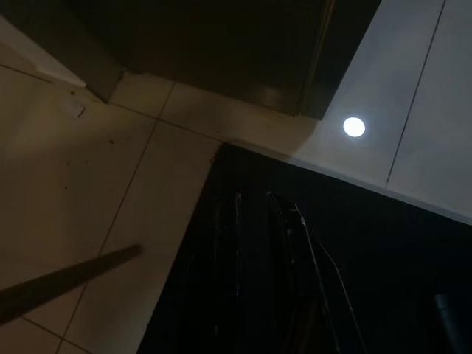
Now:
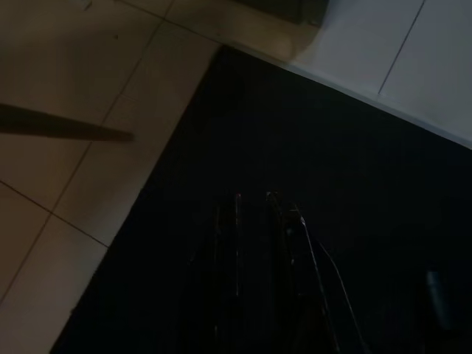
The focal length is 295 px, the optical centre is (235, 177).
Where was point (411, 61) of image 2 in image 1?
[414, 145]
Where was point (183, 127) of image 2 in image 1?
[192, 234]
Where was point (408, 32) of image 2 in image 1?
[407, 116]
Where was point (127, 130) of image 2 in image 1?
[135, 241]
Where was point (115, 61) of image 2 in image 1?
[114, 168]
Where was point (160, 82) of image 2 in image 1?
[163, 186]
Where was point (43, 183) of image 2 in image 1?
[52, 306]
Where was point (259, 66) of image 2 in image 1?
[262, 161]
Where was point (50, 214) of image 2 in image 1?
[62, 340]
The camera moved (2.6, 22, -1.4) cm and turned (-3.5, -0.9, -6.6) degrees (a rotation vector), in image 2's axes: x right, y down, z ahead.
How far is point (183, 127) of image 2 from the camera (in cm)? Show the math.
Match in image 1: (192, 234)
Lens distortion: small
Corrected for the turn = (192, 234) rotated by (3.5, 0.9, 6.6) degrees = (192, 210)
Parallax in y = 210 - 127 = 83 px
Pixels from centre = 210 - 177 = 33 px
Depth = (focal length * move down - pixels from centre * move ahead) / parallax = (295 * 22 - 33 * (-1.4)) / 83 = (6490 - (-46.2)) / 83 = 6536.2 / 83 = 78.7 cm
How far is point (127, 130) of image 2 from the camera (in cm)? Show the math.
Match in image 1: (135, 241)
Lens distortion: small
Corrected for the turn = (135, 241) rotated by (3.5, 0.9, 6.6) degrees = (136, 211)
Parallax in y = 211 - 130 = 81 px
Pixels from centre = 211 - 177 = 34 px
Depth = (focal length * move down - pixels from centre * move ahead) / parallax = (295 * 22 - 34 * (-1.4)) / 81 = (6490 - (-47.6)) / 81 = 6537.6 / 81 = 80.7 cm
